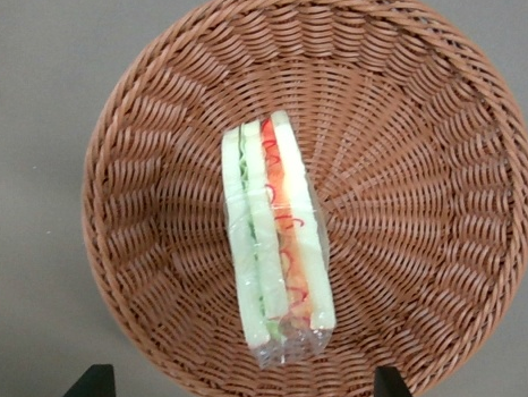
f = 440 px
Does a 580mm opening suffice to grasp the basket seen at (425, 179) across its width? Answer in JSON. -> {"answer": true}
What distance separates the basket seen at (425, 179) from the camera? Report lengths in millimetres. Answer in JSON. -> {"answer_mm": 316}
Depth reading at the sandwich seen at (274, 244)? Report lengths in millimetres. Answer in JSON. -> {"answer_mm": 236}
